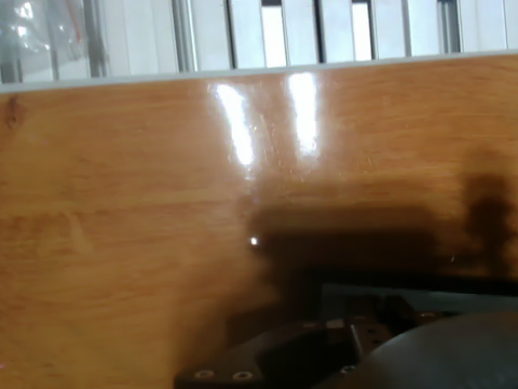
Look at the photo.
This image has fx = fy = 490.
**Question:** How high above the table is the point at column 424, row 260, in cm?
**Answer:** Its height is 0.0 centimeters.

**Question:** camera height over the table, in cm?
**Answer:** It's 25.6 centimeters up.

